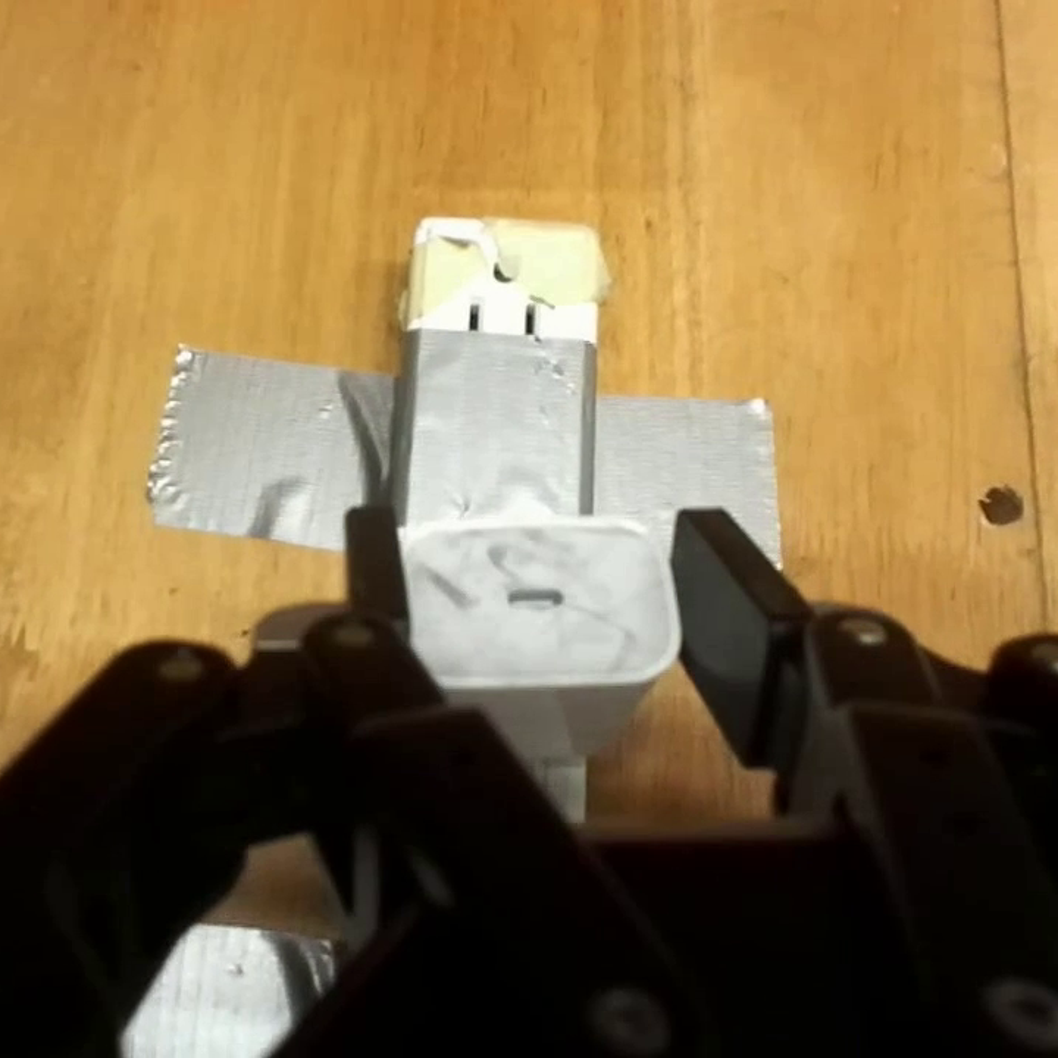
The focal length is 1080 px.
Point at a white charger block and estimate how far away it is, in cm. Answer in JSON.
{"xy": [545, 612], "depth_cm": 16.1}
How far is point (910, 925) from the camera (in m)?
0.077
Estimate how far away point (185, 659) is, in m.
0.114
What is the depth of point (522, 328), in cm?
24.7
